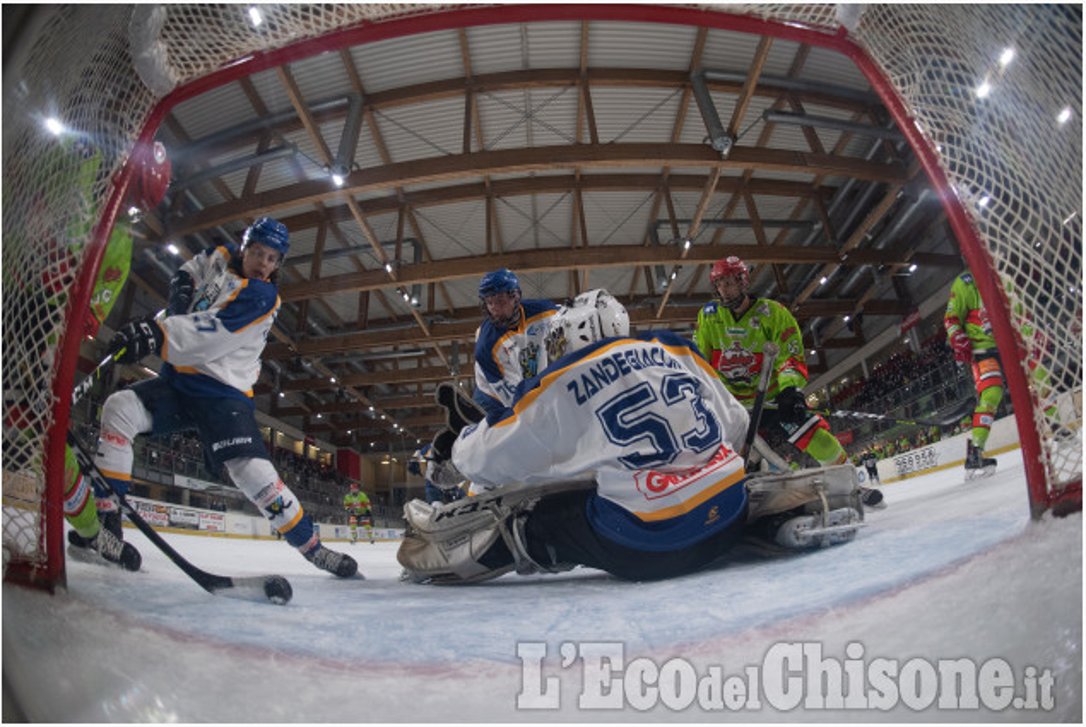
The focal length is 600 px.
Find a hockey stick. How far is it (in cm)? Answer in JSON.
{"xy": [204, 579], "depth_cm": 172.2}
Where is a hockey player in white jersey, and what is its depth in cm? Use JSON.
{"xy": [590, 462], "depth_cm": 179.5}
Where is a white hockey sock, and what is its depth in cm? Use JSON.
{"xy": [120, 437], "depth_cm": 200.0}
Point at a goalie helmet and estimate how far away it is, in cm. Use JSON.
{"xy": [587, 324], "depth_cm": 198.8}
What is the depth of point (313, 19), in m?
1.679
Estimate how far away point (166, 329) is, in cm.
186.5
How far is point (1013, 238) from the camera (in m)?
1.403
